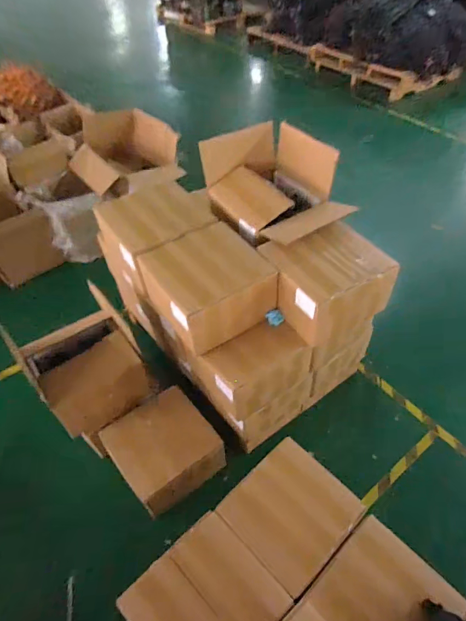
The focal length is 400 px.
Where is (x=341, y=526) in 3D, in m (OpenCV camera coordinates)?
(0.309, 0.616, 1.054)

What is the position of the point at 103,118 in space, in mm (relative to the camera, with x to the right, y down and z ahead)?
(-746, -1103, 2541)

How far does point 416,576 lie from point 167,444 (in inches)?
33.00

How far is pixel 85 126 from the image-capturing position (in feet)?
8.31

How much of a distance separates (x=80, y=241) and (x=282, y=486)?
1.95 m

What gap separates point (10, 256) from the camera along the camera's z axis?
2.19m

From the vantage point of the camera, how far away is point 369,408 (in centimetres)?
160.1

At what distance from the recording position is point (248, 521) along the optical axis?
3.521ft

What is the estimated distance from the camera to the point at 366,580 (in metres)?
0.93

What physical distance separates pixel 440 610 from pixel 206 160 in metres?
1.56

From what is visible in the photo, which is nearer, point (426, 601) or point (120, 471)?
point (426, 601)

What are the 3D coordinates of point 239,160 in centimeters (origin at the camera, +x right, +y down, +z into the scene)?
(3.1, -54.6, 156.6)

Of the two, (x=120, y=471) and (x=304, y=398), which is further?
(x=304, y=398)

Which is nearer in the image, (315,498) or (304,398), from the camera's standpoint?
(315,498)

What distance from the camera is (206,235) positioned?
4.346 ft

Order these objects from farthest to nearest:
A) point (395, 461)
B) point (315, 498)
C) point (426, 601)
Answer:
point (395, 461) > point (315, 498) > point (426, 601)

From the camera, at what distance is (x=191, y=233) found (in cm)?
133.4

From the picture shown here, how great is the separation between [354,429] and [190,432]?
67.7 cm

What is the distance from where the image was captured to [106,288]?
9.001 feet

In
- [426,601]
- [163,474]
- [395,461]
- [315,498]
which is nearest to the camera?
[426,601]

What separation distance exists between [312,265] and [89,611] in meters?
1.20

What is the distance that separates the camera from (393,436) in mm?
1536

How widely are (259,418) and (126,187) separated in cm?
153.3
